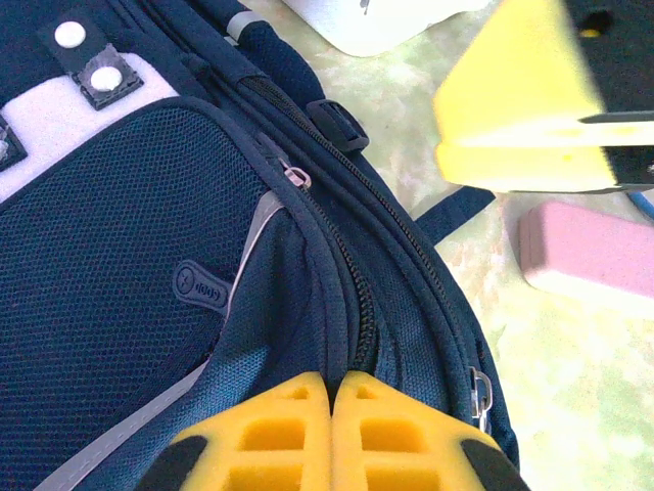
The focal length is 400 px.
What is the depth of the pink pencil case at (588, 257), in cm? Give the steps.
True size ≈ 6.9 cm
Edge pixels: (578, 298), (601, 213)
Size in the image = √((601 − 578)² + (298 − 213)²) = 88 px
Distance = focal length × true size ÷ size in the image = 400 × 6.9 ÷ 88 = 31.4 cm
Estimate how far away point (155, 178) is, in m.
0.160
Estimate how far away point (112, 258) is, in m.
0.157
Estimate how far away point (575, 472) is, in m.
0.252
